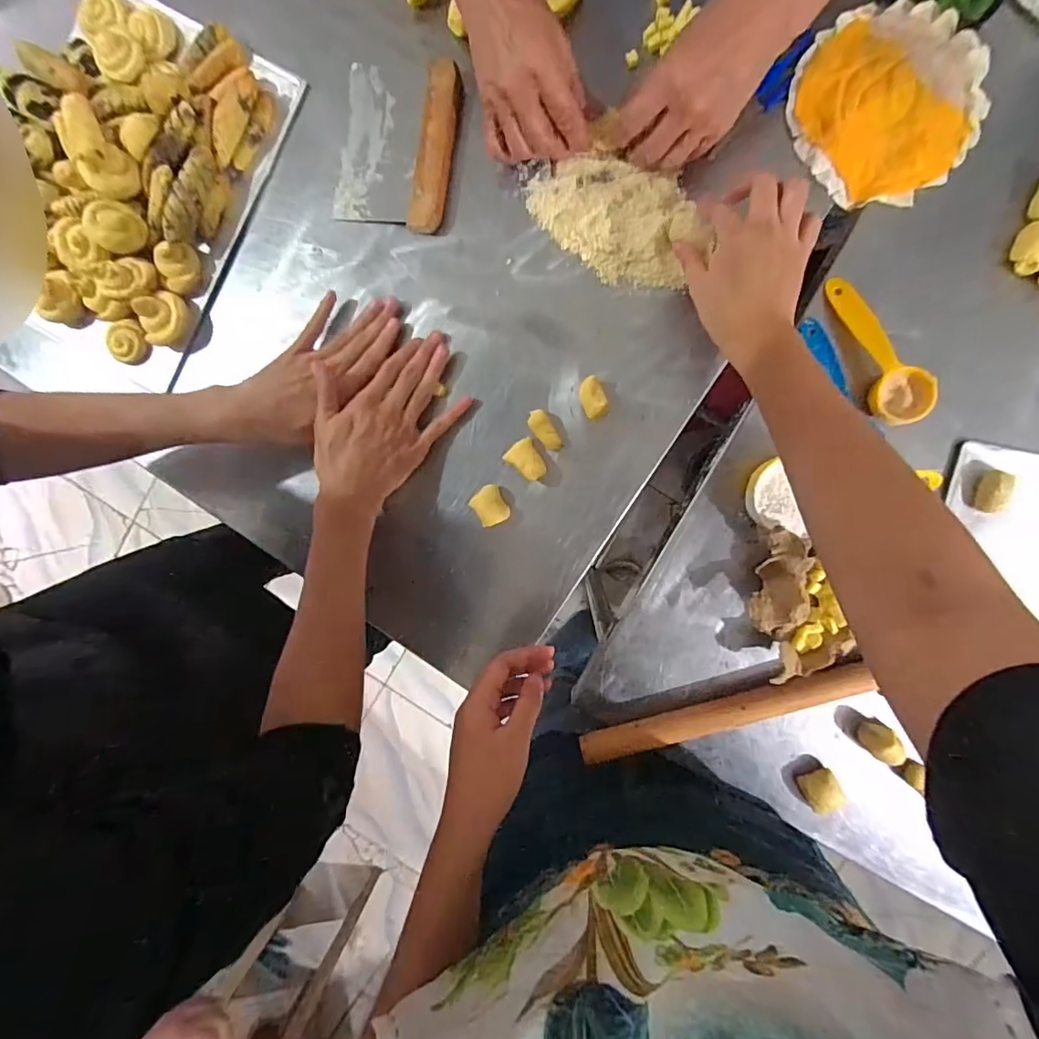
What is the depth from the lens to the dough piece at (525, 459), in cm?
50.3
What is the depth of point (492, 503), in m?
0.495
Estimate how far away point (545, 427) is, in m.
0.495
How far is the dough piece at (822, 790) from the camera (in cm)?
50.1
